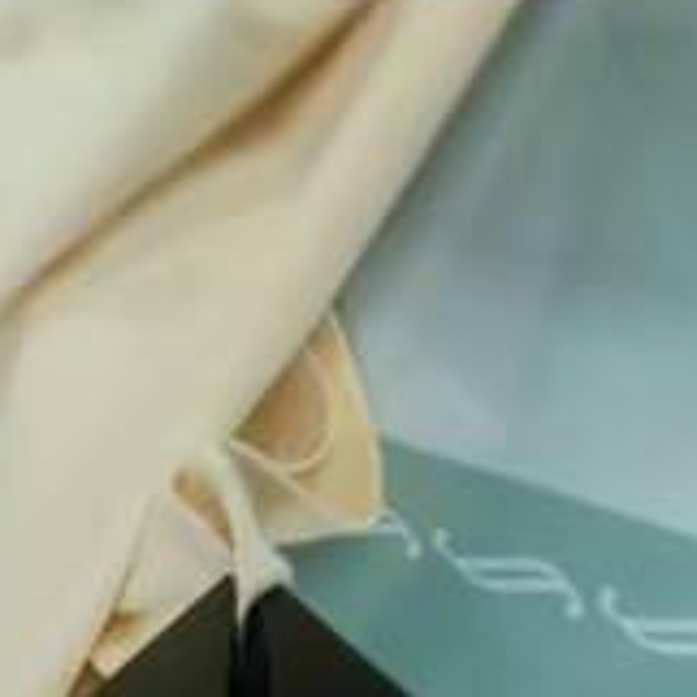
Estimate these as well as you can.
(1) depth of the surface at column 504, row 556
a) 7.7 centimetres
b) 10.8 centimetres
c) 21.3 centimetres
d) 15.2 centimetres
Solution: c
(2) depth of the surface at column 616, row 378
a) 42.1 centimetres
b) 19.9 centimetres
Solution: b
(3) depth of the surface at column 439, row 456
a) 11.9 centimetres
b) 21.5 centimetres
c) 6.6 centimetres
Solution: b
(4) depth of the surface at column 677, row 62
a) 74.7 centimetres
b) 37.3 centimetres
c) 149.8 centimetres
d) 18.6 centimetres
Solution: d
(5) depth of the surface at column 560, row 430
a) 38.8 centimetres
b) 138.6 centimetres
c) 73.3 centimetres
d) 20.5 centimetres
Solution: d
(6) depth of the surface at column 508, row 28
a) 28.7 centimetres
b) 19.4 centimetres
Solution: b
